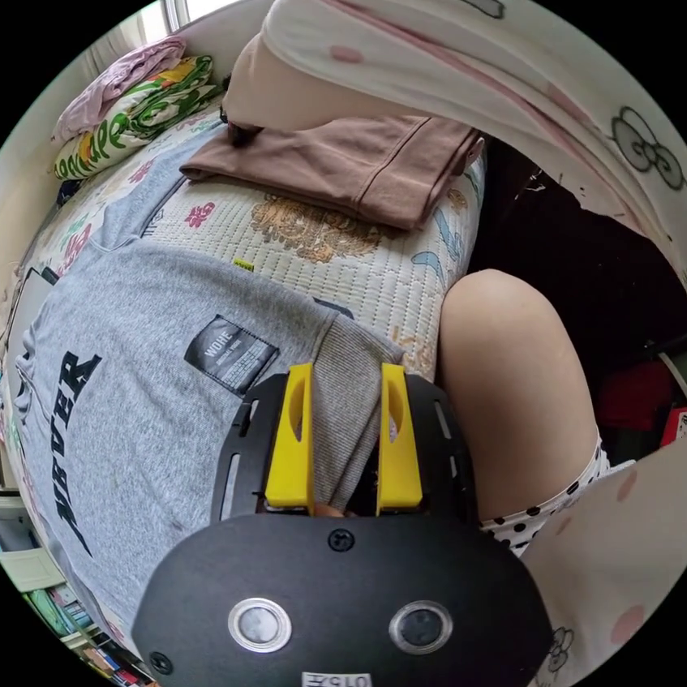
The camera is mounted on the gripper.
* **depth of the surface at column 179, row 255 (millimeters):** 284
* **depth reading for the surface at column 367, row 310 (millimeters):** 260
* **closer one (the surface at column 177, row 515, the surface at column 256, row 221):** surface at column 177, row 515
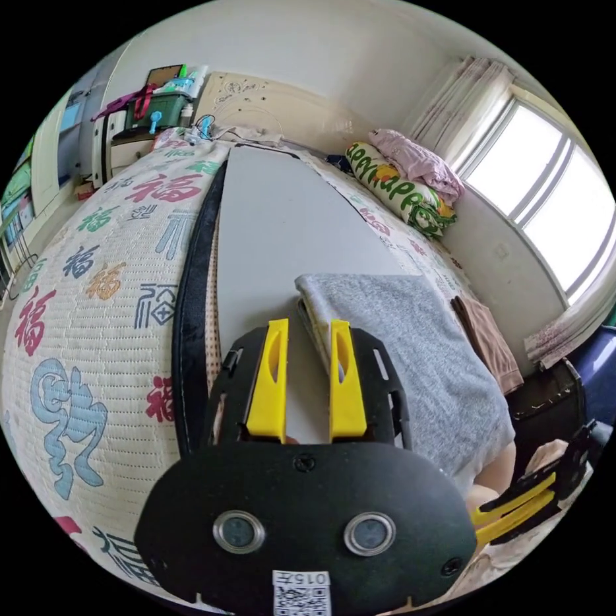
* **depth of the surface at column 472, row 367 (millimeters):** 317
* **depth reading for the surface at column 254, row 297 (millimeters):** 306
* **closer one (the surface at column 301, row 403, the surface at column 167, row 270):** surface at column 301, row 403
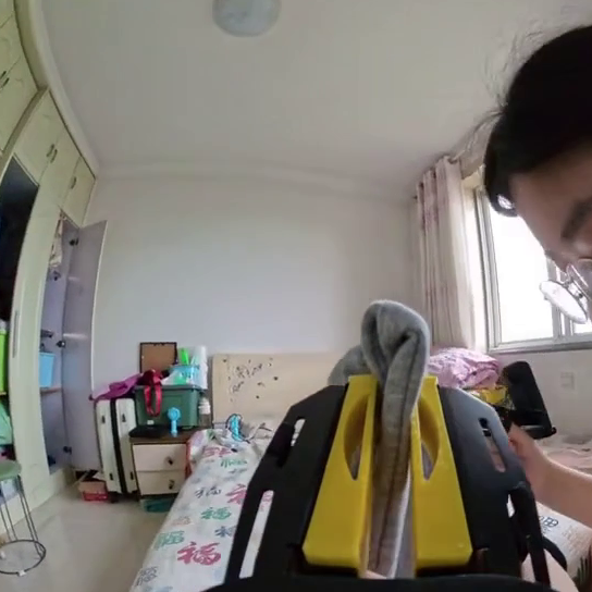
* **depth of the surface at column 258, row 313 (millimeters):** 3470
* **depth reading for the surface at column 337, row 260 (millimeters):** 3736
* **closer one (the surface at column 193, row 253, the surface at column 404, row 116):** surface at column 404, row 116
